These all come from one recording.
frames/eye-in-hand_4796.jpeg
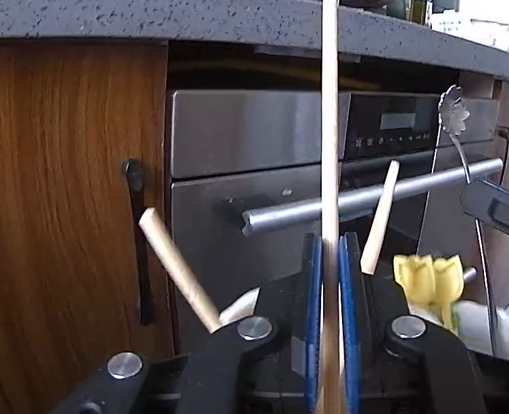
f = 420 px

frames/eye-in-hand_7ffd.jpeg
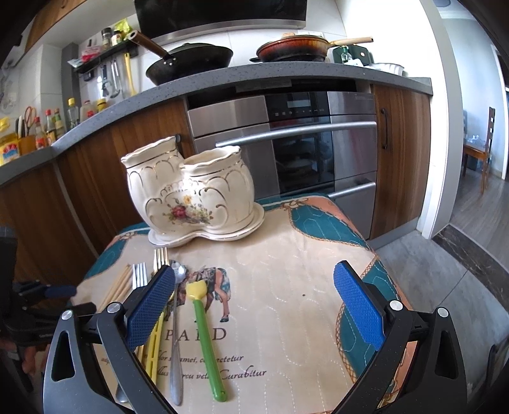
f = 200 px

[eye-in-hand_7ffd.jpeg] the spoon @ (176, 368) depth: 12 cm
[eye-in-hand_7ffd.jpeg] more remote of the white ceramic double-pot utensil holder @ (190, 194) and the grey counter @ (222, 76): the grey counter
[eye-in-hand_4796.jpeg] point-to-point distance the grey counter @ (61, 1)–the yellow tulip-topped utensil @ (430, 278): 27 cm
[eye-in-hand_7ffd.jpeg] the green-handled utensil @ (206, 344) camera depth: 14 cm
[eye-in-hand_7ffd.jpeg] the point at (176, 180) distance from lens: 23 cm
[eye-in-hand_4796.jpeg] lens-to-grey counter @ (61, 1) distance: 23 cm
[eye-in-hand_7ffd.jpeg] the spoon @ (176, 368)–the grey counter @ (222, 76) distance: 53 cm
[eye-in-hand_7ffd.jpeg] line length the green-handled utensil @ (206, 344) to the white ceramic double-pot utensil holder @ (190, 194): 17 cm
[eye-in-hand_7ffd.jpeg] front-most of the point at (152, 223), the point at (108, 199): the point at (152, 223)
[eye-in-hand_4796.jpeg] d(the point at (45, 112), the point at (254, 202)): 21 cm
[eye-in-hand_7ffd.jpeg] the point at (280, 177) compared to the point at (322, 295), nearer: the point at (322, 295)
